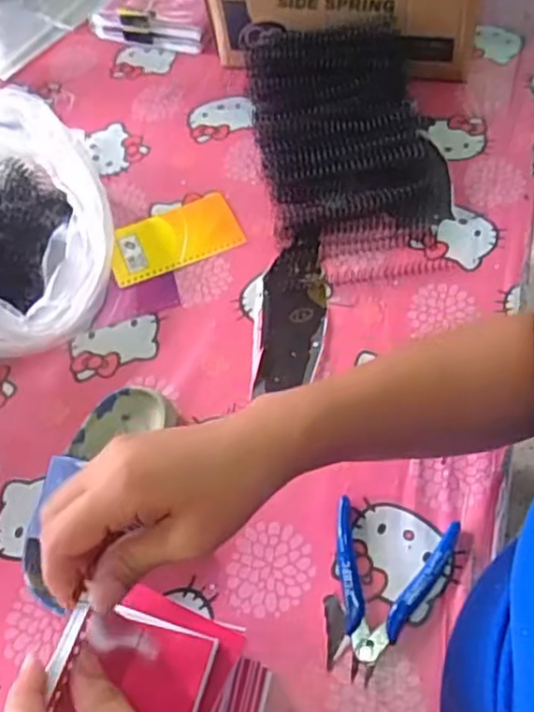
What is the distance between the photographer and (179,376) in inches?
23.06

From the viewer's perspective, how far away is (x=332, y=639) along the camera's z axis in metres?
0.445

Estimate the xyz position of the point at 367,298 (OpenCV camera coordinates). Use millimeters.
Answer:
(92, -52, 606)

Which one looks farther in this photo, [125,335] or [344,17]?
[344,17]

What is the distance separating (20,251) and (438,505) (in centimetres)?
45.4

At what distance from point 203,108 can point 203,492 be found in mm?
606

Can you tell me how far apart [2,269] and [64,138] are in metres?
0.147

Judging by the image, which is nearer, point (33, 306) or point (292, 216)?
point (33, 306)

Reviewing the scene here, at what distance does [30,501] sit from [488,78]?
65.5 centimetres

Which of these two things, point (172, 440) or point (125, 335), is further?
point (125, 335)

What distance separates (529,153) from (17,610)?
2.061 feet

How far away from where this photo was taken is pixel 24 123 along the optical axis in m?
0.698

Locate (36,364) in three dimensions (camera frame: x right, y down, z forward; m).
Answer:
(-0.203, 0.008, 0.616)

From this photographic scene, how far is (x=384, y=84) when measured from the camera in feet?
2.316

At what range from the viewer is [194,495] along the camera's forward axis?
305 mm

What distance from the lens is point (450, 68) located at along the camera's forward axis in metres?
0.755

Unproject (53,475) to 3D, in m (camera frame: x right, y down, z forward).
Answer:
(-0.150, 0.086, 0.489)

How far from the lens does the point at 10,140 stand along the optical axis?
2.325ft

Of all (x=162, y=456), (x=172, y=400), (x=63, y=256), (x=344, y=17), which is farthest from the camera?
(x=344, y=17)

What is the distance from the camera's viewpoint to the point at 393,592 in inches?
17.93

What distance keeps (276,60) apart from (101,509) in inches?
22.68

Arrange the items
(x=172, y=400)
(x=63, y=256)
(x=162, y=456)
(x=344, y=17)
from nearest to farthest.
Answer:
(x=162, y=456) < (x=172, y=400) < (x=63, y=256) < (x=344, y=17)

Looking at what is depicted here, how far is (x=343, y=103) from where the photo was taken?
0.699 meters
